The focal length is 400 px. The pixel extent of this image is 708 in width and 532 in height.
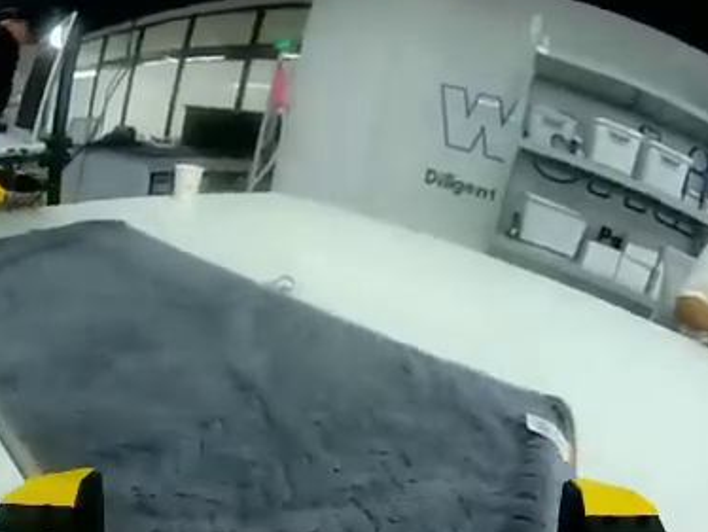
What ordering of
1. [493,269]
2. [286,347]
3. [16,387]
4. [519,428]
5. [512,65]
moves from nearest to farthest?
[16,387], [519,428], [286,347], [493,269], [512,65]

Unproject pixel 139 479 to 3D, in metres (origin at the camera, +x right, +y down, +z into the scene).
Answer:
(-0.105, 0.105, 0.156)

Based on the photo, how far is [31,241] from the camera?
0.401m

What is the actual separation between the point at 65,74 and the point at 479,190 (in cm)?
249.9

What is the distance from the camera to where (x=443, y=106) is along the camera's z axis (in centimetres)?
261.9

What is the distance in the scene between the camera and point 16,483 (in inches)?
4.76

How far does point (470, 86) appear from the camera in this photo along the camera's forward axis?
2.527 meters

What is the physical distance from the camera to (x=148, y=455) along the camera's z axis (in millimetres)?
174

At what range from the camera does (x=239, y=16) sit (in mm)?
3534

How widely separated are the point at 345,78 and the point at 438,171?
964 millimetres

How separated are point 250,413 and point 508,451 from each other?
18.2cm

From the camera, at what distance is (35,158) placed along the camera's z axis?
52.8cm

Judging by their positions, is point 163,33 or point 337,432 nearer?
point 337,432

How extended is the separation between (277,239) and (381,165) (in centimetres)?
227.4

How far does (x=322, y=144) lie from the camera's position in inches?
113.58

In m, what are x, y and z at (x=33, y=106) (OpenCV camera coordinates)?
(-0.575, -0.313, 0.515)

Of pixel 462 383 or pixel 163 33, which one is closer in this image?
pixel 462 383

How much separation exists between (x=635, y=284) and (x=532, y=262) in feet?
2.343

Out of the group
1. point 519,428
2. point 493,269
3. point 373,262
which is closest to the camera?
point 519,428

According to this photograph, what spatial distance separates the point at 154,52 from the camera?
4014mm

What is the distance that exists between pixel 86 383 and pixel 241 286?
9.05 inches

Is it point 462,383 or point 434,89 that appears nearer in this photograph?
point 462,383

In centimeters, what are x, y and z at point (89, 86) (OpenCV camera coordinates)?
(-376.3, -276.5, 448.8)
